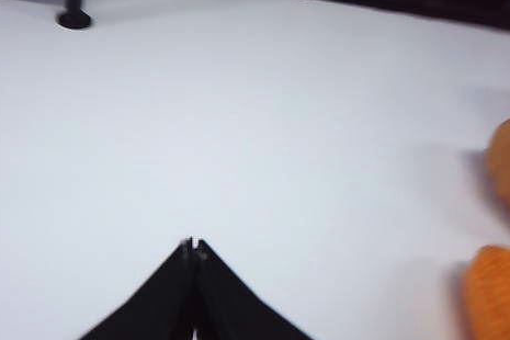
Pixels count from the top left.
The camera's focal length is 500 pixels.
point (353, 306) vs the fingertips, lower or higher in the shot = Lower.
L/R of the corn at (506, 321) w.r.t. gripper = Right.
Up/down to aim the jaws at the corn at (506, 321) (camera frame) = Down.
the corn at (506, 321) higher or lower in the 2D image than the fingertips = Lower.
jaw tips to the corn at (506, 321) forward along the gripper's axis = 2.3 inches.
